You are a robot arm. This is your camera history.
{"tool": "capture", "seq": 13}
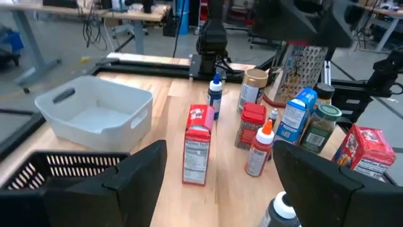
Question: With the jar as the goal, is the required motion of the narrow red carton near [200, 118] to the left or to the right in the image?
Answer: Right.

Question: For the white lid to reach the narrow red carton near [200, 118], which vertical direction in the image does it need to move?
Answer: Up.

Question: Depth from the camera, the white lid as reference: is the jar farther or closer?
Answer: Farther.

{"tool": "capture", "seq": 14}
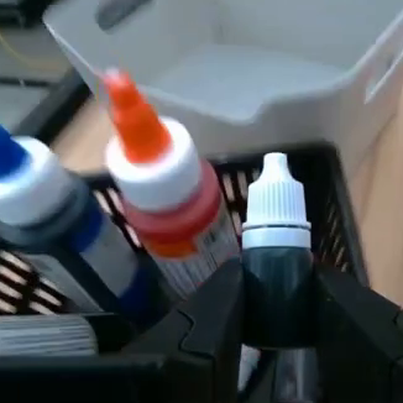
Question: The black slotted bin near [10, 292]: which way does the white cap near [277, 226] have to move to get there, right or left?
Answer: Left.

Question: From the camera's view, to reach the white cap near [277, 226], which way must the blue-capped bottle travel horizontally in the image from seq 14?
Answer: Right.

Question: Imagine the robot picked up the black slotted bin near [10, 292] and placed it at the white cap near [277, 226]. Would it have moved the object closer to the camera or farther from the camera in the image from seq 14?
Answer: Closer.

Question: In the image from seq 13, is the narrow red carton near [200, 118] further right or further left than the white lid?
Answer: Left.

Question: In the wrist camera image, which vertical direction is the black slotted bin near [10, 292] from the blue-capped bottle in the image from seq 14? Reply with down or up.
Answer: Down.

